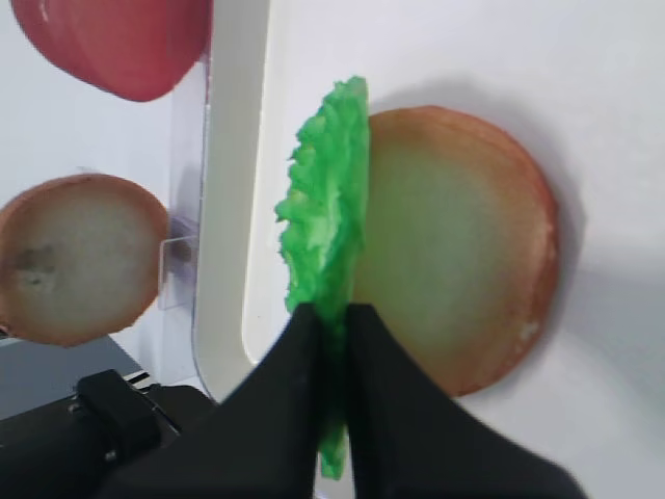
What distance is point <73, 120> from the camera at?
0.40 m.
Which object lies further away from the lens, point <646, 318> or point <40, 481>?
Point <40, 481>.
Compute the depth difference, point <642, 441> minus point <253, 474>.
0.09 m.
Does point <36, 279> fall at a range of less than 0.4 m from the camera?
Yes.
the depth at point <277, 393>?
0.08 m.
